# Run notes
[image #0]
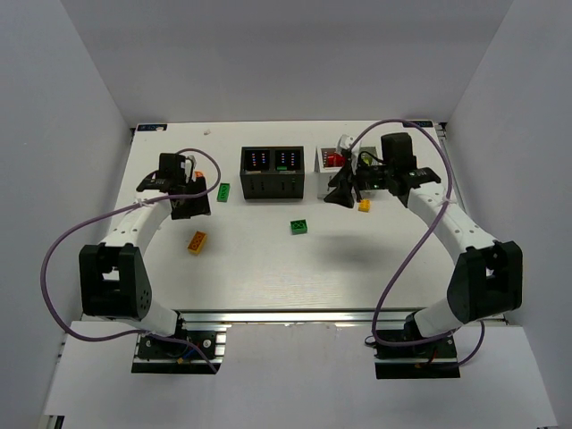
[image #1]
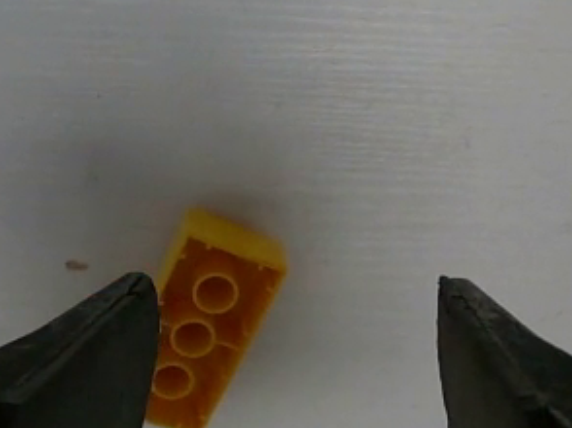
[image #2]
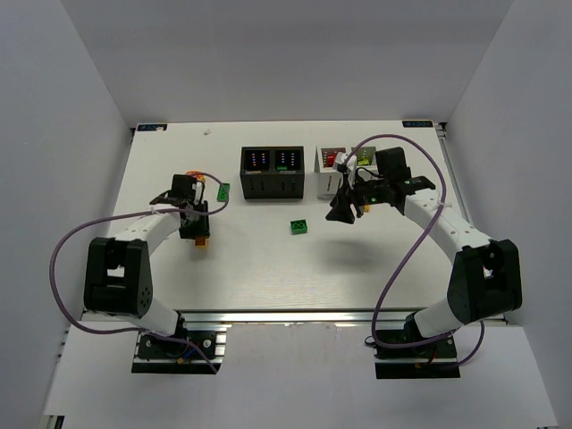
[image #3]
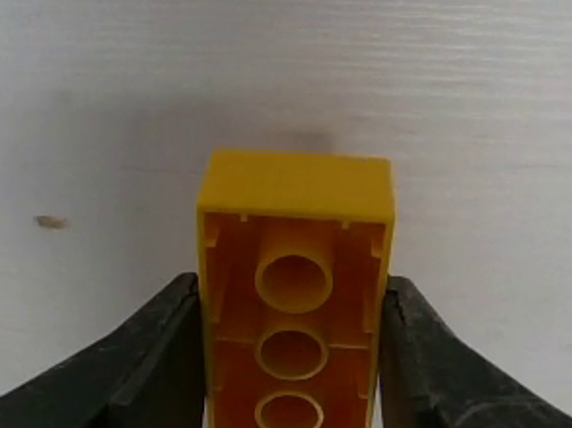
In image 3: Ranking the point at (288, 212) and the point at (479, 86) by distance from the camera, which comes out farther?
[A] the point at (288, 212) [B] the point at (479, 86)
B
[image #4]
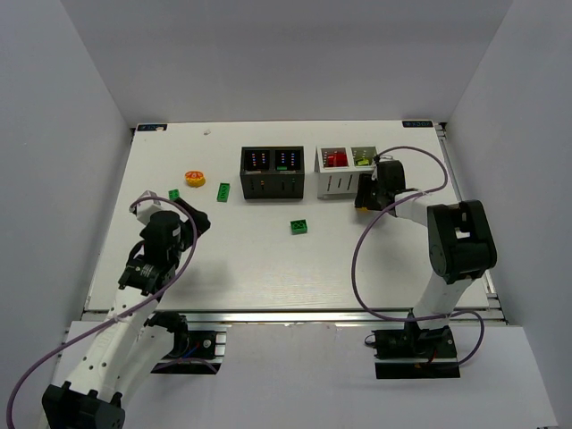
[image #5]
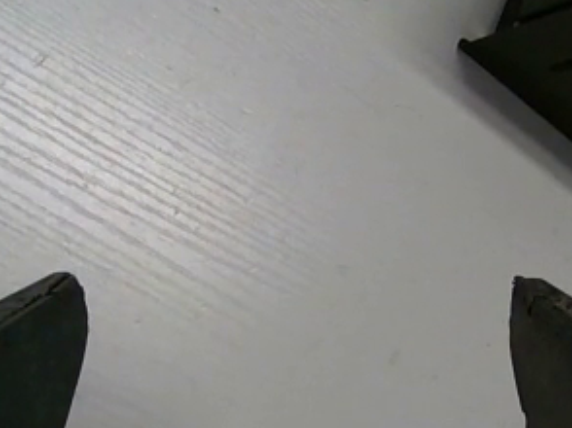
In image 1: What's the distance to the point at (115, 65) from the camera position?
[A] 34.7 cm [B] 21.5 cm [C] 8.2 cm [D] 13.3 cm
B
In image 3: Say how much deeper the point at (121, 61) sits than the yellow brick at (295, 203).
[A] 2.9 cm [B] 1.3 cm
A
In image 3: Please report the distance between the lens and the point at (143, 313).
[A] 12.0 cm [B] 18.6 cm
A
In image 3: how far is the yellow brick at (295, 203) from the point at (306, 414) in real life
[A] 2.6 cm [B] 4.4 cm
B
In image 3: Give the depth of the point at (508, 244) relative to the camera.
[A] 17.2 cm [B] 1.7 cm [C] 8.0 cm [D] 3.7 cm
A
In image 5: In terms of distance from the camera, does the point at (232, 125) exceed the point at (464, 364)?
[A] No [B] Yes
A
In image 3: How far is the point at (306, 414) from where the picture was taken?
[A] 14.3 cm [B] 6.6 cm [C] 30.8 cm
A
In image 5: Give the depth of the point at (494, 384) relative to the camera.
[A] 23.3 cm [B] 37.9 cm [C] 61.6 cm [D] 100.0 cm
B
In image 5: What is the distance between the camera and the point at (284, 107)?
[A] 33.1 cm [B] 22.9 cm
A
